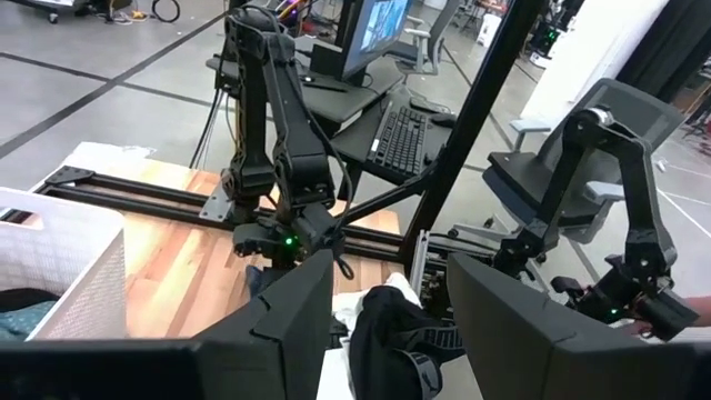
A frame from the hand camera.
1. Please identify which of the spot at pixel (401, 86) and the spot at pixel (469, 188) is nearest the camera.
the spot at pixel (401, 86)
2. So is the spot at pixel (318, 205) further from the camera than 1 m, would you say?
no
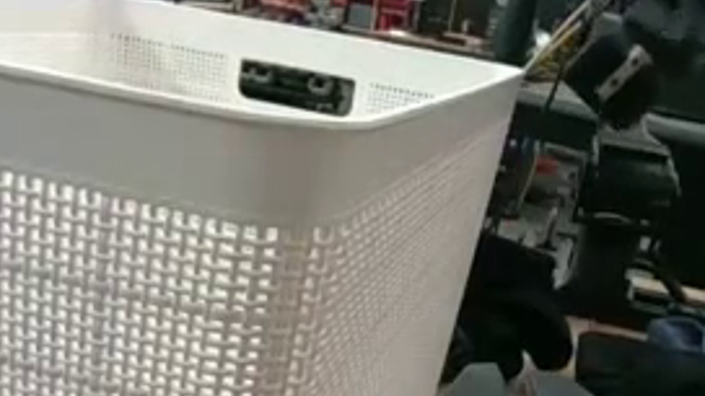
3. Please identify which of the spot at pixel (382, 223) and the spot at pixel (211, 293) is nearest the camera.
the spot at pixel (211, 293)
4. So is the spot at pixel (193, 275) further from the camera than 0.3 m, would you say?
no
